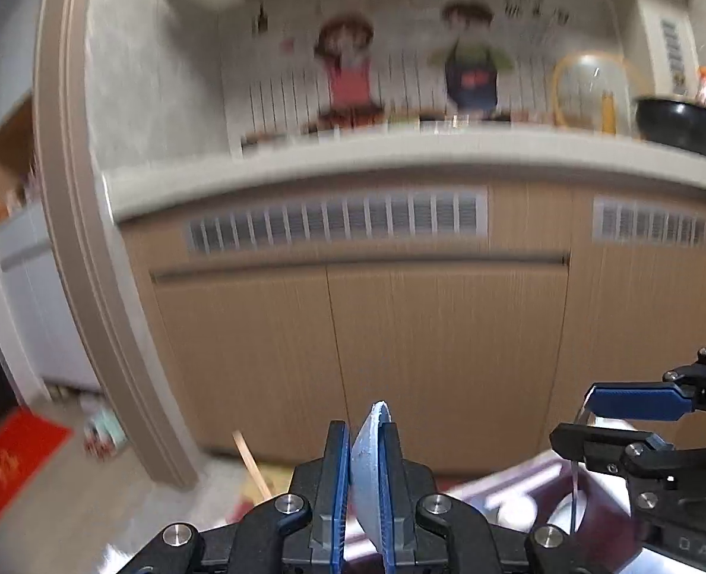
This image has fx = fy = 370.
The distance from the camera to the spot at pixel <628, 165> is 18.0 inches.
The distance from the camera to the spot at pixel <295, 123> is 45.2 inches.
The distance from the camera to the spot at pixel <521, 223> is 22.3 inches.
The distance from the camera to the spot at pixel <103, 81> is 24.9 inches.
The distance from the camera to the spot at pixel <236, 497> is 34.4 inches.
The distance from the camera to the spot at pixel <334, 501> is 3.0 inches.
